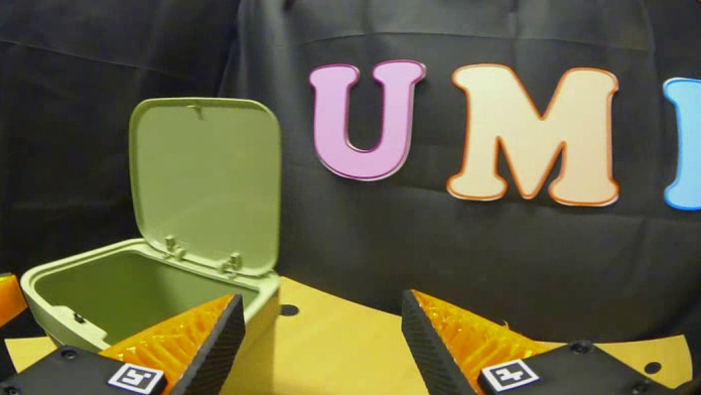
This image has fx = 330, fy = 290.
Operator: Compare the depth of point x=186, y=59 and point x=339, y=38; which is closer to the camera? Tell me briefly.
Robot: point x=339, y=38
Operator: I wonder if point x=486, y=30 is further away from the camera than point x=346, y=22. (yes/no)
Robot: No
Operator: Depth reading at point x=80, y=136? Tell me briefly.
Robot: The depth is 727 millimeters.
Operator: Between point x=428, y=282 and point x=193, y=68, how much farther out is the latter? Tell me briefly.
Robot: 291 millimeters behind.
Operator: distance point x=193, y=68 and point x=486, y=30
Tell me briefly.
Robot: The distance is about 909 millimeters.
